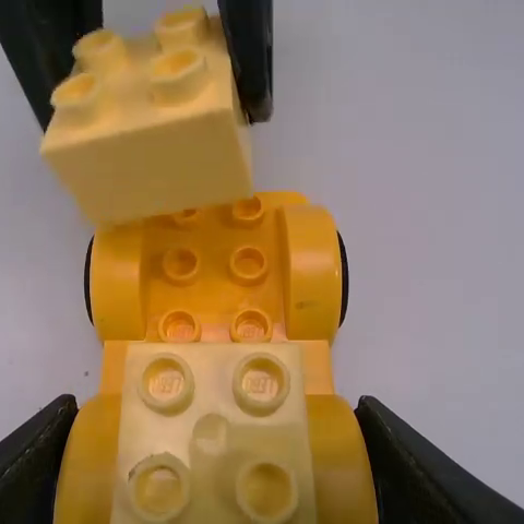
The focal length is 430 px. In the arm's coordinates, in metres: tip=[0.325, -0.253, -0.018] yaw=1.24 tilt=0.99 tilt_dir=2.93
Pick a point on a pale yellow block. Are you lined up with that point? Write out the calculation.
Pale yellow block: at (212, 432)
Where the gripper would land if lowered vertically: (212, 420)
Error right in the picture ≈ 0.004 m
Error up in the picture ≈ -0.007 m
Picture right, in the arm's axes = (cos(yaw), sin(yaw)) = (cos(1.24), sin(1.24)) = (0.325, 0.946)
Picture up, in the arm's axes = (-sin(yaw), cos(yaw)) = (-0.946, 0.325)
Move = error right × picture right + error up × picture up = 0.004 × (0.325, 0.946) + (-0.007) × (-0.946, 0.325) = (0.008, 0.002) m
Goal = tip + move = (0.325, -0.253) + (0.008, 0.002) = (0.333, -0.251) m
Distance to move = √(0.008² + 0.002²) = 0.008 m
Lined up (within 0.02 m)? 0.008 < 0.02, so yes
